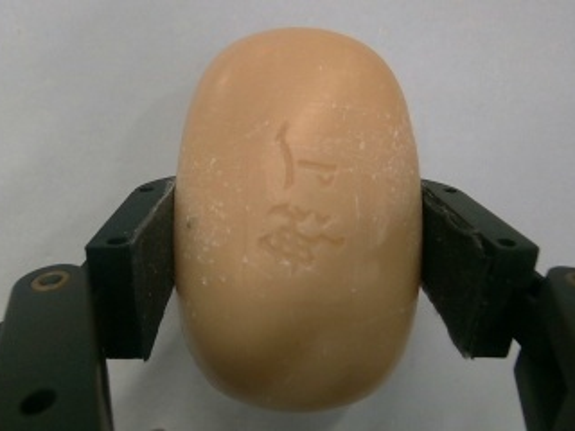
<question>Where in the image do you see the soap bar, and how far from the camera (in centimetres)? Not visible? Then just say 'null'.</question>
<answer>297,219, 7.7 centimetres</answer>
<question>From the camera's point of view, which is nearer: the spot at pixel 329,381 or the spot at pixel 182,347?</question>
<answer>The spot at pixel 329,381.</answer>
